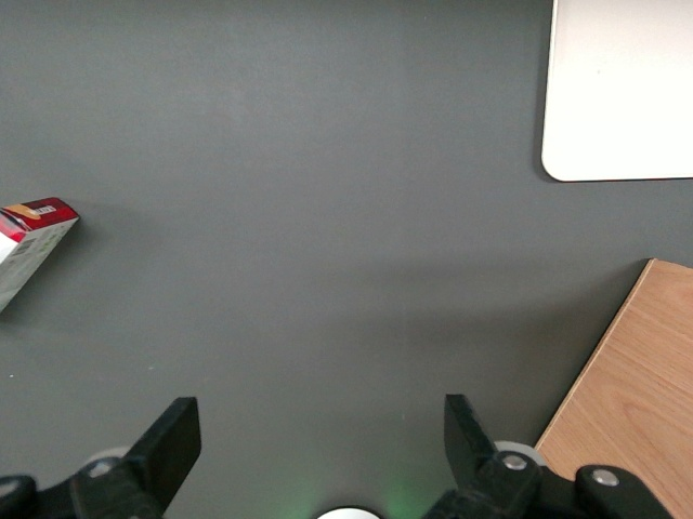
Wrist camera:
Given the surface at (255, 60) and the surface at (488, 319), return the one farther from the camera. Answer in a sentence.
Checking the surface at (255, 60) against the surface at (488, 319), the farther from the camera turns out to be the surface at (488, 319).
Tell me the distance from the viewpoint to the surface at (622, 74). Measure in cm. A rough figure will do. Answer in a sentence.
From the lens, the surface at (622, 74) is about 53 cm away.
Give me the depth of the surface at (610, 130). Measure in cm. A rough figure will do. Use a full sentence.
The distance from the camera to the surface at (610, 130) comes out to 54 cm.
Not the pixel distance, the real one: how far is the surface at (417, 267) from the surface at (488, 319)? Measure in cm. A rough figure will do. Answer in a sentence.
The 3D distance between the surface at (417, 267) and the surface at (488, 319) comes to 13 cm.
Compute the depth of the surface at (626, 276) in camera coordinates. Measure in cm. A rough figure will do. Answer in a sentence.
The surface at (626, 276) has a depth from the camera of 60 cm.
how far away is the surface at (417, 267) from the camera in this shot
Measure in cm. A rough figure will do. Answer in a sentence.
From the viewpoint of this photo, the surface at (417, 267) is 59 cm away.
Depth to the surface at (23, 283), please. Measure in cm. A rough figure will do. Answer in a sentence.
The z-distance from the camera to the surface at (23, 283) is 59 cm.
